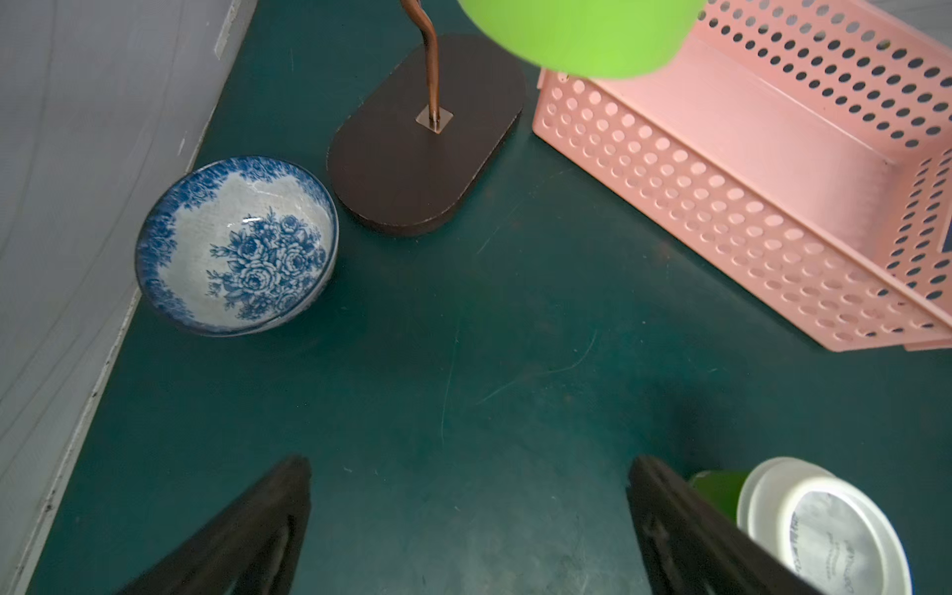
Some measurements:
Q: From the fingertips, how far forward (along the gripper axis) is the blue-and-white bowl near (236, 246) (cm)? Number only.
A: 17.1
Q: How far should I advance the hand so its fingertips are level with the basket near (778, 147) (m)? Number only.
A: 0.286
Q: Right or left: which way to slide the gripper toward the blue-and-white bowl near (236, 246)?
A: left
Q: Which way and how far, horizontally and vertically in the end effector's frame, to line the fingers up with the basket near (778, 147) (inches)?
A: 11.8 to the right, 2.2 up
